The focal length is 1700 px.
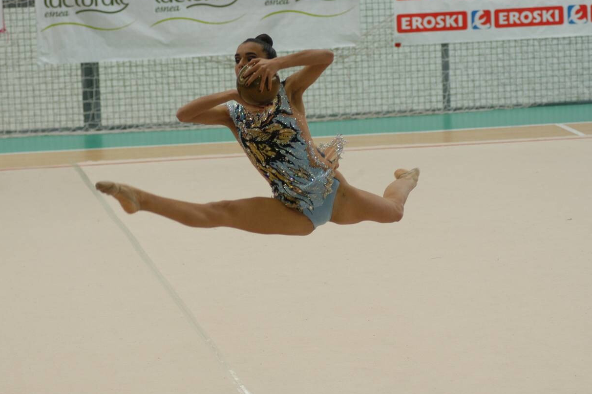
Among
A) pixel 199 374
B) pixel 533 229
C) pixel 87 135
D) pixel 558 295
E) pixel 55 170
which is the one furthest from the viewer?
pixel 87 135

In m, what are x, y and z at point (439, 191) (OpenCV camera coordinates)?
(1.14, -0.04, 13.40)

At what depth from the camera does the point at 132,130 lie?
1964 cm

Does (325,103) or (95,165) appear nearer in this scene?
(95,165)

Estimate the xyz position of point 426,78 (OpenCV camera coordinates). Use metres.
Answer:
(1.66, -1.51, 21.68)

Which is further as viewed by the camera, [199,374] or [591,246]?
[591,246]

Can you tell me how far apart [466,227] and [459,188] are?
200cm

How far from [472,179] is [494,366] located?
6.71 metres

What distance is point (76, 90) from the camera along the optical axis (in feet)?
67.6

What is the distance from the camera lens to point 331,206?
7.45 m

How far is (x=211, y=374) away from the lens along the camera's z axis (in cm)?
751

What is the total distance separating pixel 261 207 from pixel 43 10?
36.5 feet

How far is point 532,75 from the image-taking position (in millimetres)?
21746

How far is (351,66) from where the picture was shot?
67.7 ft

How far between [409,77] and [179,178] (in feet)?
23.0

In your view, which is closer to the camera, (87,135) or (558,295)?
(558,295)

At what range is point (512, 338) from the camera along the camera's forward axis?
806cm

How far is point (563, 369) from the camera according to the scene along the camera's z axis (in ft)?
24.3

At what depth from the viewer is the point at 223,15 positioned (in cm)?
1810

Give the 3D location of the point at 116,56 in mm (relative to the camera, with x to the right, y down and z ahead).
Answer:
(-1907, -1491, 18054)

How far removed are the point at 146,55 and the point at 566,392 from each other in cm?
1165

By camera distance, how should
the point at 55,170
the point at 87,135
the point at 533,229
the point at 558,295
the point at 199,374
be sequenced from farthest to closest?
the point at 87,135 > the point at 55,170 > the point at 533,229 > the point at 558,295 > the point at 199,374

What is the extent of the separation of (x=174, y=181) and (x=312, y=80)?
24.3ft
